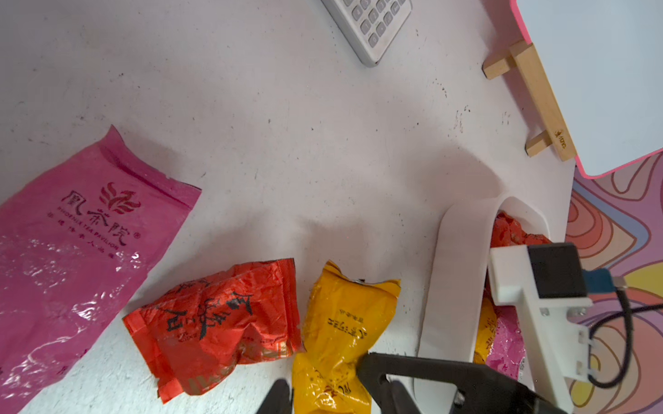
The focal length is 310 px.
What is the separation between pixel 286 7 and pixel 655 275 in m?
0.724

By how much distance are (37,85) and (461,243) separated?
0.320 metres

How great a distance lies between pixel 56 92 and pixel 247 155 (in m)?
0.098

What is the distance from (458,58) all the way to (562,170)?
375 mm

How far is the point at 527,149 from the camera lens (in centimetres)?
47.0

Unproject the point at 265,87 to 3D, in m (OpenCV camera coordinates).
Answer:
(-0.046, -0.077, 0.218)

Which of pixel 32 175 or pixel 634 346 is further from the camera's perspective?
pixel 634 346

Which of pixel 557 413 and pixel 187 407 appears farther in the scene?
pixel 187 407

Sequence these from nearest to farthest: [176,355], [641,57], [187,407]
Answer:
[176,355] → [187,407] → [641,57]

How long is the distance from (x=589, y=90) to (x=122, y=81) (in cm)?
50.0

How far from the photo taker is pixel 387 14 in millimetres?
269

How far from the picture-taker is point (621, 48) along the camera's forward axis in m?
0.357

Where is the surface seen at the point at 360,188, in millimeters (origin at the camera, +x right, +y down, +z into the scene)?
(25, -15, 270)

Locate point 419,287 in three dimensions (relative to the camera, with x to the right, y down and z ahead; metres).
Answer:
(0.094, 0.081, 0.320)

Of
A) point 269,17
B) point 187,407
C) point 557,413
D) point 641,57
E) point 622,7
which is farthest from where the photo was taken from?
point 641,57

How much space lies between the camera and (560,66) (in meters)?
0.375

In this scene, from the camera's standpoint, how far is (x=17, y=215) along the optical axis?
125 mm

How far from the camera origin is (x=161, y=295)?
7.00 inches

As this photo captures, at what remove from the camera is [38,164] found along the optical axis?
0.148 metres

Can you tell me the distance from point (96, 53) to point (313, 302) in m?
0.179

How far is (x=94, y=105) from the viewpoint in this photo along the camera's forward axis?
0.530ft

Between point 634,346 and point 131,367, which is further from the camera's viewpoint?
point 634,346

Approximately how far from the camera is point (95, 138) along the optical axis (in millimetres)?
161
